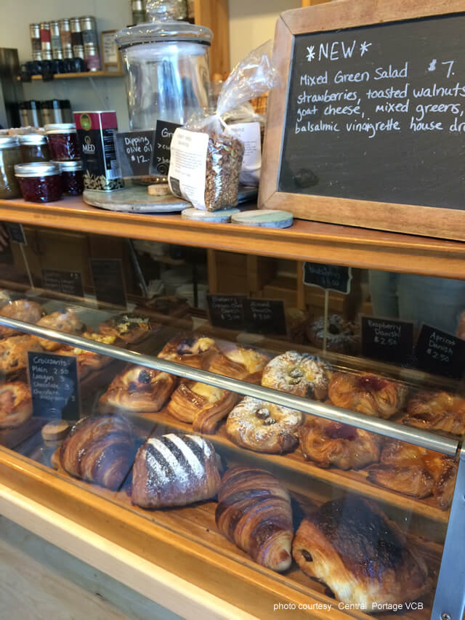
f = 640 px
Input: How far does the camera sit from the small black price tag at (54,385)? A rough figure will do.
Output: 119 cm.
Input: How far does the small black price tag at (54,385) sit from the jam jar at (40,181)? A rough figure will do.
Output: 40 cm.
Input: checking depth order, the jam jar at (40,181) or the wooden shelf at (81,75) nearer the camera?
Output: The jam jar.
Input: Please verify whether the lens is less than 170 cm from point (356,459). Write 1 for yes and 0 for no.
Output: 1
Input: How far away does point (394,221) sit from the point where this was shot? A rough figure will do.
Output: 78 cm.
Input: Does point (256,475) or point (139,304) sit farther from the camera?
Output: Point (139,304).
